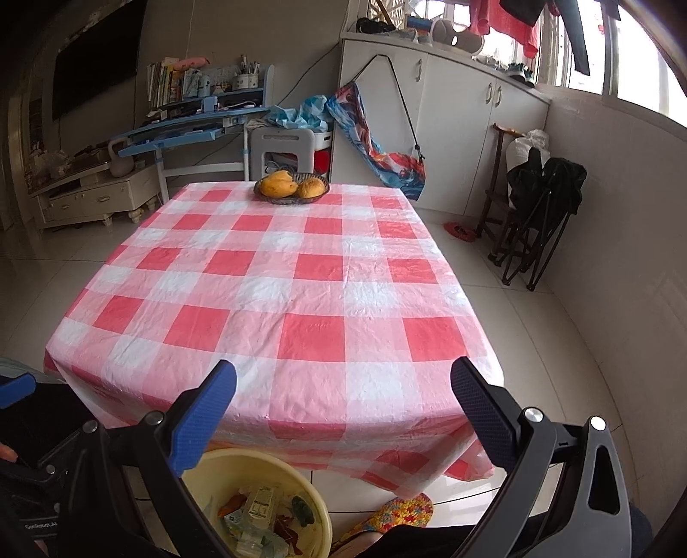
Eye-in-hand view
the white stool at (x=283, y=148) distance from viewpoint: 1115 millimeters
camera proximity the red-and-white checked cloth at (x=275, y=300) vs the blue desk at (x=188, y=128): The red-and-white checked cloth
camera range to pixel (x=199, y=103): 1078 millimeters
